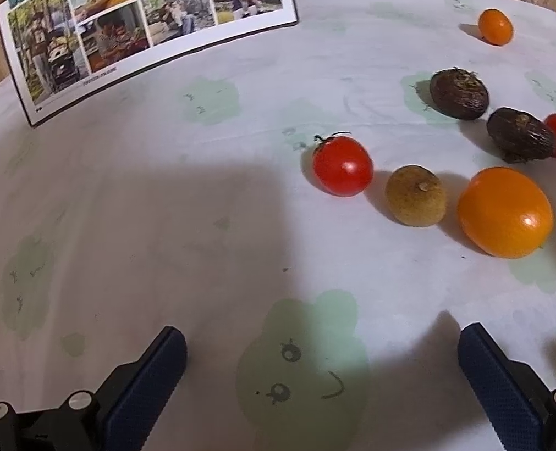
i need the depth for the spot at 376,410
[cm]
9.5cm
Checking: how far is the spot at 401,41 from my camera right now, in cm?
25.4cm
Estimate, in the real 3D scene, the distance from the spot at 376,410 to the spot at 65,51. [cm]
35.9cm
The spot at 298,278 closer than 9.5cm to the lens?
no
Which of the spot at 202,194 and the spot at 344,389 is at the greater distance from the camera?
the spot at 202,194
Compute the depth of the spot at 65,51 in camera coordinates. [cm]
24.3cm
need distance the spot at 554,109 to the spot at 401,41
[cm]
14.5cm
